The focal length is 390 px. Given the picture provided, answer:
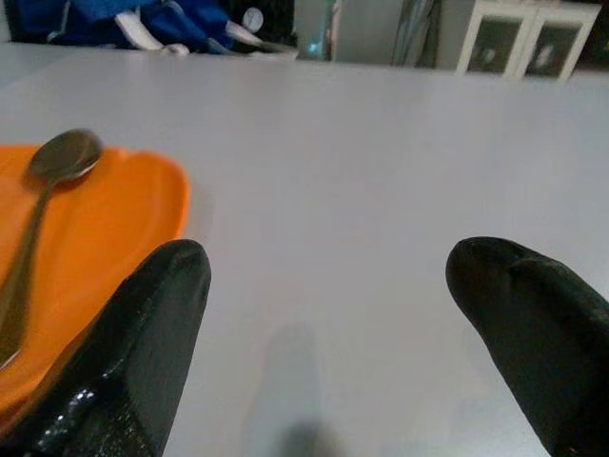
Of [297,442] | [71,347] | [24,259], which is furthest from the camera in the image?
[24,259]

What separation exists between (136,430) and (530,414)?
0.241 feet

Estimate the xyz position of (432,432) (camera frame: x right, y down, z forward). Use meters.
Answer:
(0.046, 0.075, 0.138)

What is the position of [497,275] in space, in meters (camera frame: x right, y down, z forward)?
(0.042, 0.011, 0.084)

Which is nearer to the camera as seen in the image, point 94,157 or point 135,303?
point 135,303

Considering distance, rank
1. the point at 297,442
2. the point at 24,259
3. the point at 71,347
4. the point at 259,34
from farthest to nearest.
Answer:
the point at 259,34 → the point at 24,259 → the point at 297,442 → the point at 71,347

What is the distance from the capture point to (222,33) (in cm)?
78.8

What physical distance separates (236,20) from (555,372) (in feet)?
3.00

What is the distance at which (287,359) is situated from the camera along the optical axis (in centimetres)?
16.1

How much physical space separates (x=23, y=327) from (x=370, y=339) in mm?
141

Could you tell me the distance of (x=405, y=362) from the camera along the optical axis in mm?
160

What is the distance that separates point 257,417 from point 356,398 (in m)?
0.04

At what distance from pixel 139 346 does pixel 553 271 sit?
7.7 centimetres

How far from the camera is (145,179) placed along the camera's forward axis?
24.8cm

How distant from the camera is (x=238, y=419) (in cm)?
13.9

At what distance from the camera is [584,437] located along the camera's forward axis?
2.50 inches

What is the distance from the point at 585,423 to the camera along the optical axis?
0.06m

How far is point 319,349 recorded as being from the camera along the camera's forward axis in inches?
6.51

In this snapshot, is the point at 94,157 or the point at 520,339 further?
the point at 94,157

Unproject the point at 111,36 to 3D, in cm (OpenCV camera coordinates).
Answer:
(-35.9, -34.9, 71.3)

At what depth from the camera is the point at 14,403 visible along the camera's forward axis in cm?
12.5

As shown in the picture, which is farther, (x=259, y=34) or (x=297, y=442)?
(x=259, y=34)

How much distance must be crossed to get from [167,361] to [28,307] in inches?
4.87
